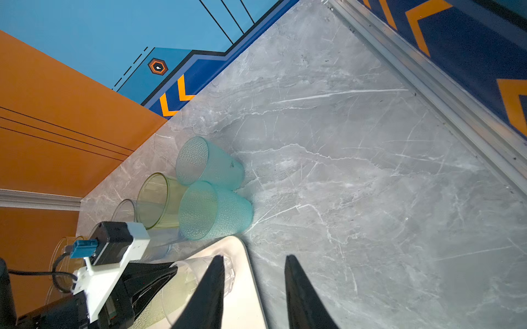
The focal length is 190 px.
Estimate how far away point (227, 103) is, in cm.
47.7
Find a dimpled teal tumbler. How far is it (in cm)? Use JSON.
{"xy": [215, 211], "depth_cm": 25.0}
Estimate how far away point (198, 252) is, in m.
0.396
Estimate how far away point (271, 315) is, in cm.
28.5
